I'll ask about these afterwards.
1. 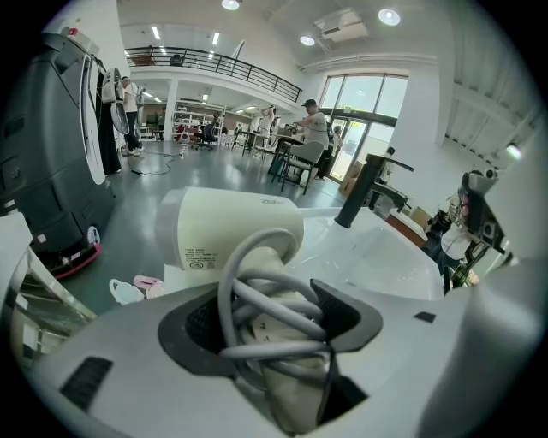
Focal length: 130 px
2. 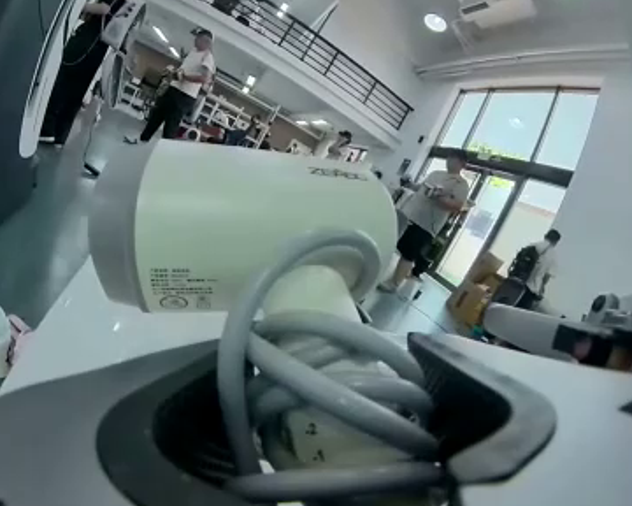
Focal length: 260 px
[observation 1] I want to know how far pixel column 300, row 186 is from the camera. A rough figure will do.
240 cm
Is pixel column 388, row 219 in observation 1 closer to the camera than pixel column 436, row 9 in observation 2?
Yes
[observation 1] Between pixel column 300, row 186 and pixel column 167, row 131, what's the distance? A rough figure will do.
484 cm
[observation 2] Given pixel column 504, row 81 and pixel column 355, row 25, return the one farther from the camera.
Pixel column 355, row 25
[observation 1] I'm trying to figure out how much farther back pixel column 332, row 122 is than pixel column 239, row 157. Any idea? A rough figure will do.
82 cm
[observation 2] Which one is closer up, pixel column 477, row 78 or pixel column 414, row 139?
Pixel column 477, row 78
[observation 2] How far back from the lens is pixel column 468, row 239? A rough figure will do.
442 cm
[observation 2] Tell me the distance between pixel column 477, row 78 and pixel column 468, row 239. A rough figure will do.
360 cm
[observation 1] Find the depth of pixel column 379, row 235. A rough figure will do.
33 cm
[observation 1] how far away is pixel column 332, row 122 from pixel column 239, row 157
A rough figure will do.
383 cm
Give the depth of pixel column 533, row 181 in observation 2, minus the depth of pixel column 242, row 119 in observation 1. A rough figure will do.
-204 cm
